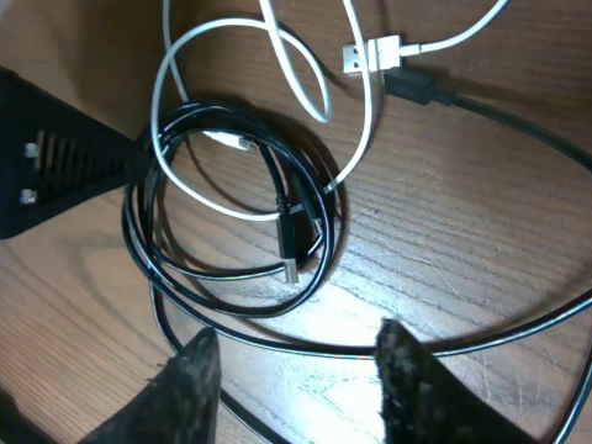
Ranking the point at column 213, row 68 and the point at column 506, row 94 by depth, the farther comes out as the point at column 213, row 68.
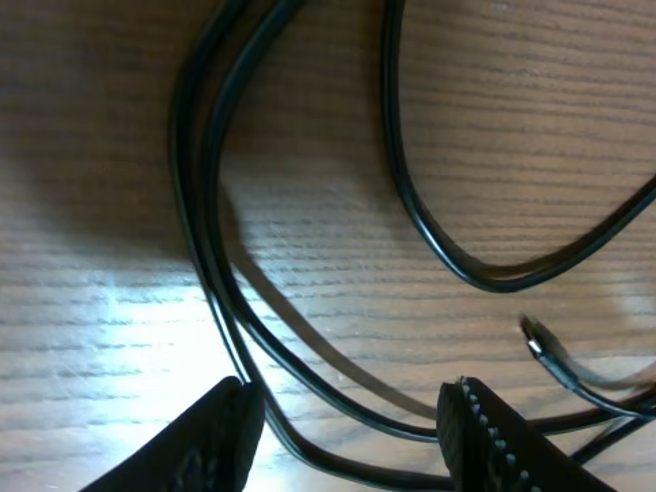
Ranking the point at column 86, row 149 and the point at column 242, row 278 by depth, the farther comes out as the point at column 242, row 278.
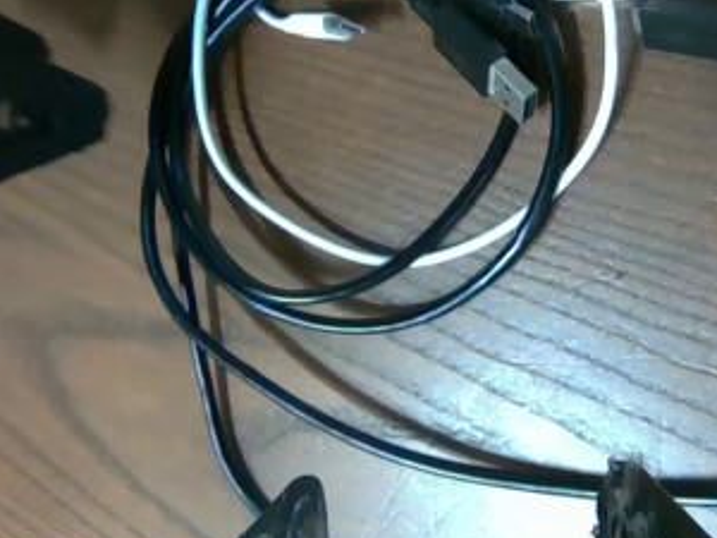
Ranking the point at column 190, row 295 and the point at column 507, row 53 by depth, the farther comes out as the point at column 190, row 295.
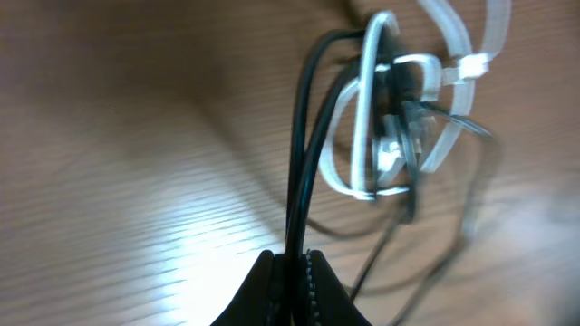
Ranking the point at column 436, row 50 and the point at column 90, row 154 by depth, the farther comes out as the point at column 436, row 50.
